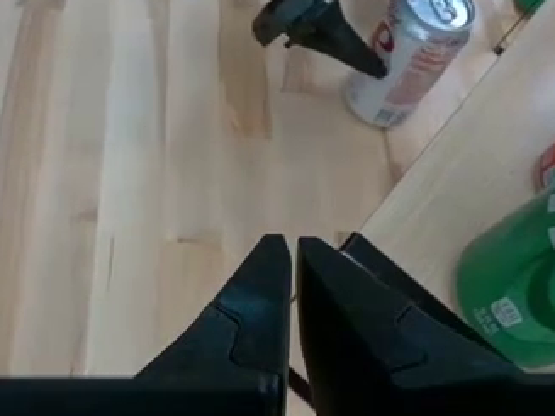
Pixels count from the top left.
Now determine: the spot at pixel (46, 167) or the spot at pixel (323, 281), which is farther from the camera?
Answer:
The spot at pixel (46, 167)
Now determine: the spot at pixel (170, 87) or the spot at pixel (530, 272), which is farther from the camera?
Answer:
The spot at pixel (170, 87)
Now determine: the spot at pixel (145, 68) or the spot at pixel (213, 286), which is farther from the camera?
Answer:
The spot at pixel (145, 68)
